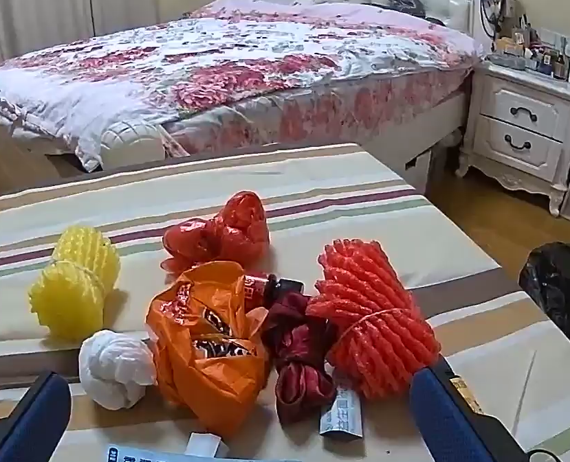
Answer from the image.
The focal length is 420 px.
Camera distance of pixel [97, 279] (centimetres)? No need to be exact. Roughly 24cm from the viewpoint.
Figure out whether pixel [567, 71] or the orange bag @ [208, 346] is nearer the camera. The orange bag @ [208, 346] is nearer the lens.
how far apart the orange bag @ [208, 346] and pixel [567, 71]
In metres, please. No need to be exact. Straight line: 2.07m.
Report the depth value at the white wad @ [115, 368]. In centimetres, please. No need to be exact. That's 17cm.
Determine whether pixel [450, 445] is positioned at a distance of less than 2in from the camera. no
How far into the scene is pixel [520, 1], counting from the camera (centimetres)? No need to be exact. It's roughly 165cm from the lens.
